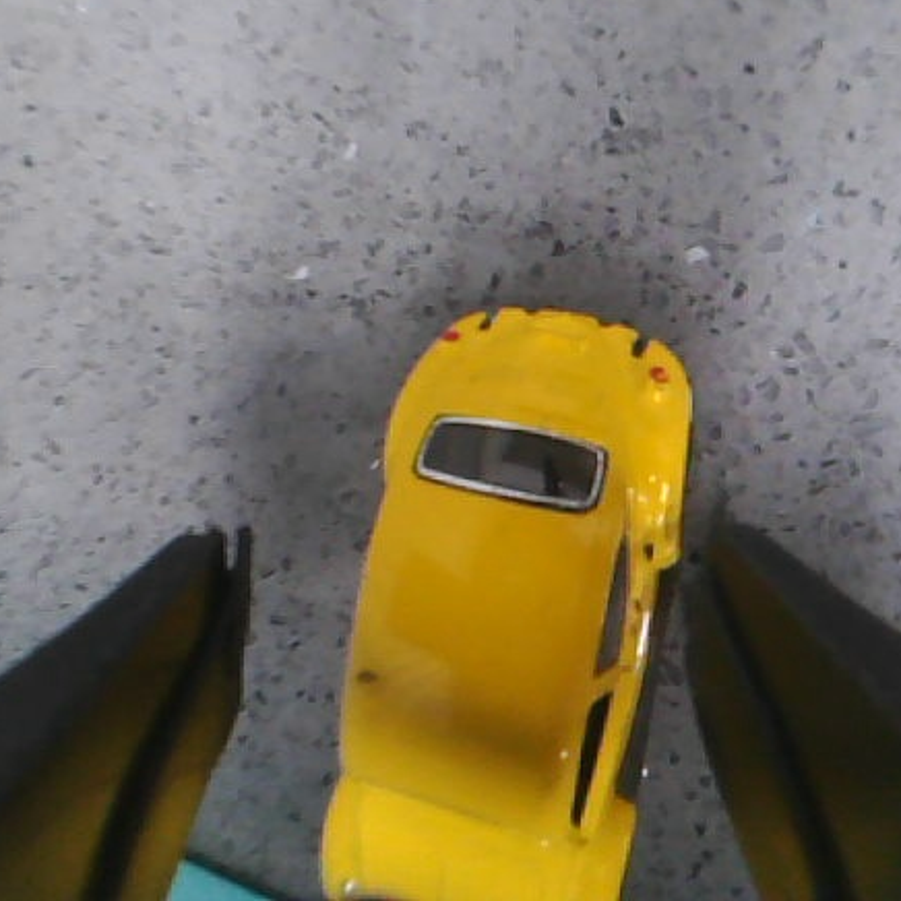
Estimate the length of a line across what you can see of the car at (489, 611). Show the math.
Actual span ≈ 4.0 cm
Endpoints: (361, 590), (656, 639)
Span in the image = √((656 - 361)² + (639 - 590)²) = 299 px
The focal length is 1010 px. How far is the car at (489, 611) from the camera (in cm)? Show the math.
Depth = focal length × actual span / span in the image = 1010 × 4.0 / 299 = 13.5 cm
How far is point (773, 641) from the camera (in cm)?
9.5
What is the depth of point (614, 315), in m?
0.17
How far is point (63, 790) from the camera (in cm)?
7.4
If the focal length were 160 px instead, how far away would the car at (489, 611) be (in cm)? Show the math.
Depth = focal length × actual span / span in the image = 160 × 4.0 / 299 = 2.1 cm
